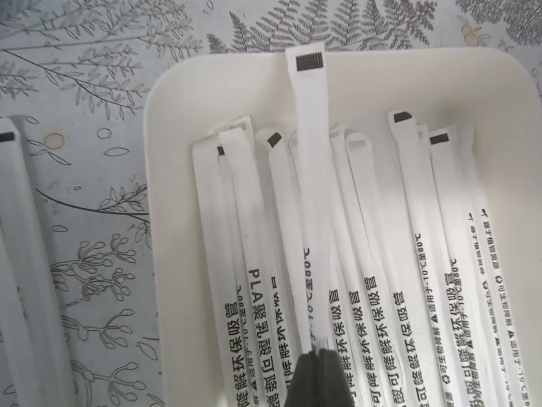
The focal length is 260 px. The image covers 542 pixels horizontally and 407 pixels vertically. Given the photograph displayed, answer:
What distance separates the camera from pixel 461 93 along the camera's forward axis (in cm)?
14.3

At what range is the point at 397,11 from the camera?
0.17 metres

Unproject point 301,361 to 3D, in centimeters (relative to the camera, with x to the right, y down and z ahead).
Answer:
(1.0, 4.8, 8.4)

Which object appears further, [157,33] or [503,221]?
[157,33]

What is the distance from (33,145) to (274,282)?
136mm

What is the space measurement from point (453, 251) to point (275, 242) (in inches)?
3.95

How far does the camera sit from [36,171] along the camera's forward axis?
15.2 centimetres

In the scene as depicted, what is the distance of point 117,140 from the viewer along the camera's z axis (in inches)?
6.12

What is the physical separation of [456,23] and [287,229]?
18.3cm

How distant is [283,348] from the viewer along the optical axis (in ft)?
0.42

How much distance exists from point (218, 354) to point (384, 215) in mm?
107

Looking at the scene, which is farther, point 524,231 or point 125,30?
point 125,30

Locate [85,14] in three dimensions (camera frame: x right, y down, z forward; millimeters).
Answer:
(-99, -96, 167)

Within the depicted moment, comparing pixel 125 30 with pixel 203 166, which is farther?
pixel 125 30

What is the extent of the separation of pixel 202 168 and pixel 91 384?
106 millimetres

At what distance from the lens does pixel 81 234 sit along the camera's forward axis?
0.481 feet

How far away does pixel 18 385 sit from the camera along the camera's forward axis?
0.13 metres

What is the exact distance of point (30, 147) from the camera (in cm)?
15.4

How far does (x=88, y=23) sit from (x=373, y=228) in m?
0.19

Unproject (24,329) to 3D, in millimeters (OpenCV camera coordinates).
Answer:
(-109, 54, 138)

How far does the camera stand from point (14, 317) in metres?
0.14
